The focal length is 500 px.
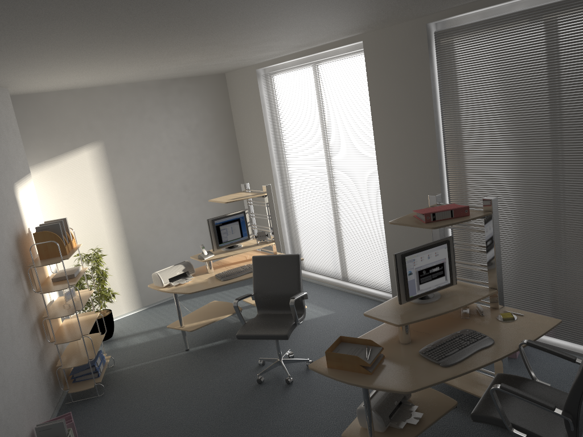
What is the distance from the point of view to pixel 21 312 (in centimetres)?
435

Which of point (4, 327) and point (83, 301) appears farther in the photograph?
point (83, 301)

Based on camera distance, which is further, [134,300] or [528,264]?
[134,300]

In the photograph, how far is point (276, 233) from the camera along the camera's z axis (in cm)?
589

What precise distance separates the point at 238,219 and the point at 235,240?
25cm

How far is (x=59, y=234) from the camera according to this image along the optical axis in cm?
470

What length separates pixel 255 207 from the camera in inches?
303

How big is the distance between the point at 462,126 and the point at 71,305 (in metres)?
4.02

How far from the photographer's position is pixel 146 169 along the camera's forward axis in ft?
22.3

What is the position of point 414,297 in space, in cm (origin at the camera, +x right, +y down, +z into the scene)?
(87, 56, 358)

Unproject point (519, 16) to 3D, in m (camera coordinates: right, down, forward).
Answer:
(1.79, -1.58, 3.96)

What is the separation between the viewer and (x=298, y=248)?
717 cm

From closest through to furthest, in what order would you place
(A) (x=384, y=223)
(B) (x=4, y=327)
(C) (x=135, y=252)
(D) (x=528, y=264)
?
(B) (x=4, y=327), (D) (x=528, y=264), (A) (x=384, y=223), (C) (x=135, y=252)

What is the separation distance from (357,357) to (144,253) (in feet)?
14.7

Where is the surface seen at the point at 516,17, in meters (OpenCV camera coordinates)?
(1.78, -1.58, 3.98)

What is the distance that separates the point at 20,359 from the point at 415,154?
399 centimetres

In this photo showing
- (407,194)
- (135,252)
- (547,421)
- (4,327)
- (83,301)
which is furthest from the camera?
(135,252)

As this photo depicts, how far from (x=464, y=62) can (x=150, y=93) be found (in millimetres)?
4124

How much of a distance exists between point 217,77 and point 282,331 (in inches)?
172

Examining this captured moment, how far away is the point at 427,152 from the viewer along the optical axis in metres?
4.90

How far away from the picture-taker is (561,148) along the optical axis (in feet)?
13.0

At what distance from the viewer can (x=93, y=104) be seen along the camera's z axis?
632cm

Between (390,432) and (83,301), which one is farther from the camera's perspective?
(83,301)
